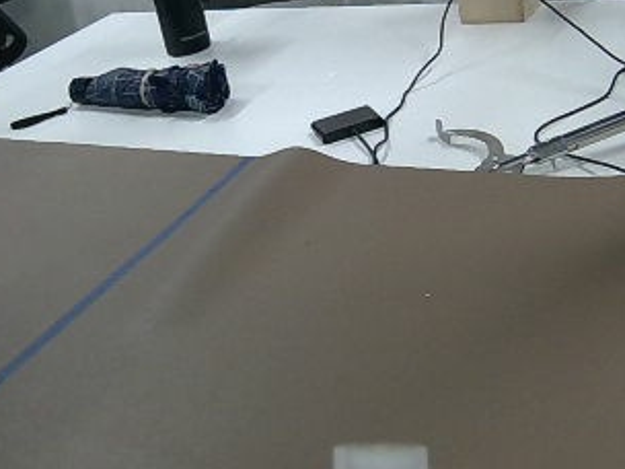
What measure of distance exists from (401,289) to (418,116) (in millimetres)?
497

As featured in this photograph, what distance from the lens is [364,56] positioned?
1.263m

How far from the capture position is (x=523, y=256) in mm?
601

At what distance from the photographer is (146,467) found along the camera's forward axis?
19.83 inches

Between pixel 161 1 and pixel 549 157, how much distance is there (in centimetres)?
67.4

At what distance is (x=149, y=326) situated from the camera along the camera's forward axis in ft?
2.022

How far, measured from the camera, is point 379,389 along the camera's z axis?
0.520m

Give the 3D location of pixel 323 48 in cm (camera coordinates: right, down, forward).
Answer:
(1.6, -26.4, 132.9)

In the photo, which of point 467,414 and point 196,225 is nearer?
point 467,414

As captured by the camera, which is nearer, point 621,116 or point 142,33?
point 621,116

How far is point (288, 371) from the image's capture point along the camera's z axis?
0.549 metres

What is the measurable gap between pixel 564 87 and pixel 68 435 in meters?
0.714

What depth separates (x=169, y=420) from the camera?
532 millimetres

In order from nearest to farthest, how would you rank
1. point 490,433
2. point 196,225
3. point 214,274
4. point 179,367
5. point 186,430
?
point 490,433
point 186,430
point 179,367
point 214,274
point 196,225

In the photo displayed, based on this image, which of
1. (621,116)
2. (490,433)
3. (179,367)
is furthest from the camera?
(621,116)

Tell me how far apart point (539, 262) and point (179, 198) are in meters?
0.306

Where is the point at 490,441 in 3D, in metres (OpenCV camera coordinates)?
(0.086, 0.099, 0.471)

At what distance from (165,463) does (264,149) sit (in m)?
0.600

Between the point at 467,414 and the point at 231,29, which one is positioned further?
the point at 231,29

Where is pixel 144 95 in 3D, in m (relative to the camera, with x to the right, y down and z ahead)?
(-0.214, -0.177, 1.198)

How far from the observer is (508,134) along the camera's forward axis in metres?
0.979

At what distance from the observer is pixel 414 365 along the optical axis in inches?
20.88

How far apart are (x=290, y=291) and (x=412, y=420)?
15.2 cm
